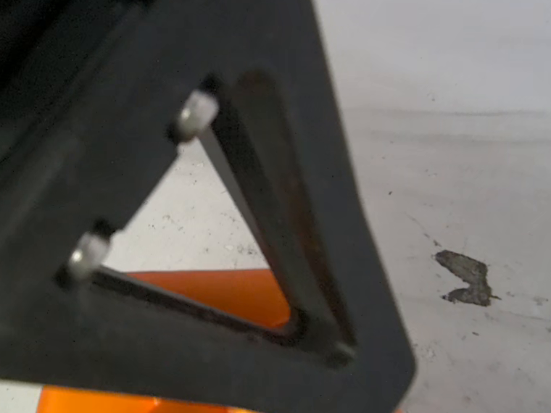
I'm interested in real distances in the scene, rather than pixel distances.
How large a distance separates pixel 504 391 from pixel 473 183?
0.364 feet

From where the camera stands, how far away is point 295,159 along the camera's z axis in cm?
7.1

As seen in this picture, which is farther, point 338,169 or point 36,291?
point 338,169

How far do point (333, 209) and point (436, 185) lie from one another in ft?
0.812

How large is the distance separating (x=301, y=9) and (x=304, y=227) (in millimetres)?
29

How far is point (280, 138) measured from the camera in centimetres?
7.0

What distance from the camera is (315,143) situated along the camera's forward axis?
72 millimetres

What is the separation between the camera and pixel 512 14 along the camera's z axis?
15.55 inches

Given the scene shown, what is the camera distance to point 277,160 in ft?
0.239

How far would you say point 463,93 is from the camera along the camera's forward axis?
0.355 metres

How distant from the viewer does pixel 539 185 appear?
1.007 ft

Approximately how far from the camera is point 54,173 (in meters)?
0.050

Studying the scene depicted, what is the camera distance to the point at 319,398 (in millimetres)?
84

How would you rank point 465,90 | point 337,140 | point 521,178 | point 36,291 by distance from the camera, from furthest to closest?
point 465,90 → point 521,178 → point 337,140 → point 36,291

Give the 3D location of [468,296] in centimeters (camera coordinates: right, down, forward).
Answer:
(9.0, 4.2, 27.1)

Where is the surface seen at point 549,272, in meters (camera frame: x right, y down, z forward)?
(0.126, 0.030, 0.276)

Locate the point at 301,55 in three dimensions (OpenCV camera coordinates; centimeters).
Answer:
(0.3, -1.8, 6.7)

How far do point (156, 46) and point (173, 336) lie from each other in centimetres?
3.5

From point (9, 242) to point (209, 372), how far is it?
3.5 centimetres

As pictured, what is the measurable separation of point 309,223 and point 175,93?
0.030m

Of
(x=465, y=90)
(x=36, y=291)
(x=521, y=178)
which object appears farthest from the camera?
(x=465, y=90)

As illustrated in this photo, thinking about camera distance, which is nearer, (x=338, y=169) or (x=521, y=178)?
(x=338, y=169)
